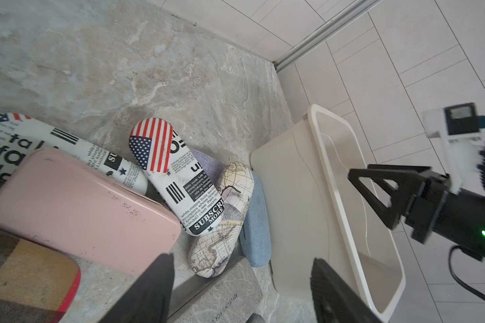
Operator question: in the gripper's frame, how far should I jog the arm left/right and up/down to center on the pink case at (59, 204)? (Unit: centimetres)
left 16.6 and down 5.7

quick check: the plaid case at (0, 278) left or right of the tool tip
left

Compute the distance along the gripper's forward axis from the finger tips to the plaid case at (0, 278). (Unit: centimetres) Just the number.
3.9

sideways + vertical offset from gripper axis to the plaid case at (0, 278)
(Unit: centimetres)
left 17.8 and down 7.5

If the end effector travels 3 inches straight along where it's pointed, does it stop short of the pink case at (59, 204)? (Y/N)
Y.

